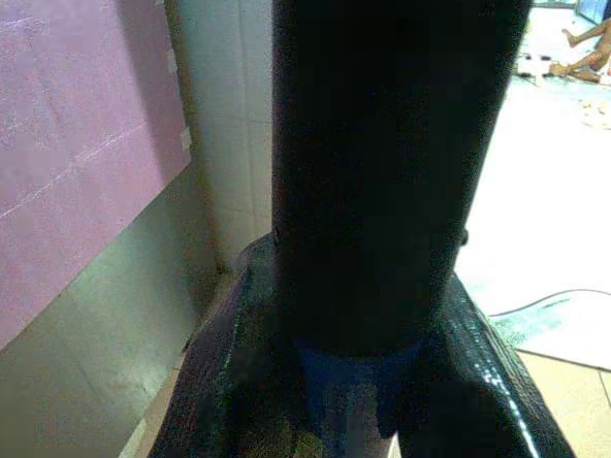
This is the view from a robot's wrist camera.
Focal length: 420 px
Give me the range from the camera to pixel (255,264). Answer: 73 millimeters
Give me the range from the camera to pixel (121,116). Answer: 579 millimeters
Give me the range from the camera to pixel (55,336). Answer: 545 millimeters
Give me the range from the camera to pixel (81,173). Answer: 520 millimeters
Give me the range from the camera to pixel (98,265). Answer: 597 millimeters
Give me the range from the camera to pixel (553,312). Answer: 1072 millimeters
